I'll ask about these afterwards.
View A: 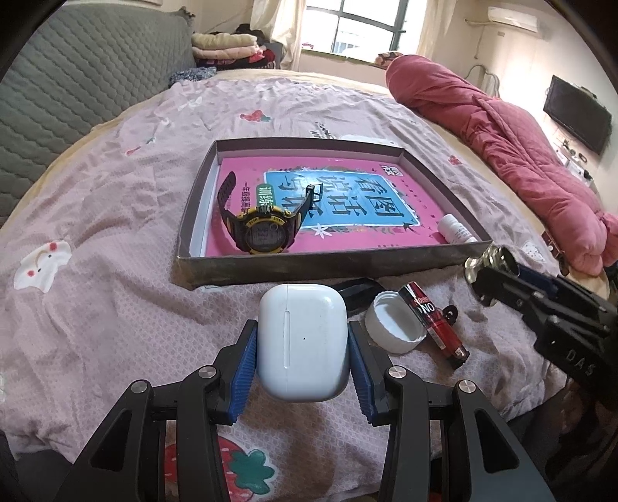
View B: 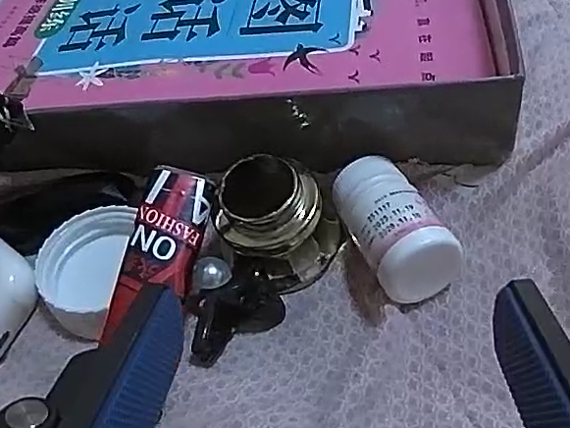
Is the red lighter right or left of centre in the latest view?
left
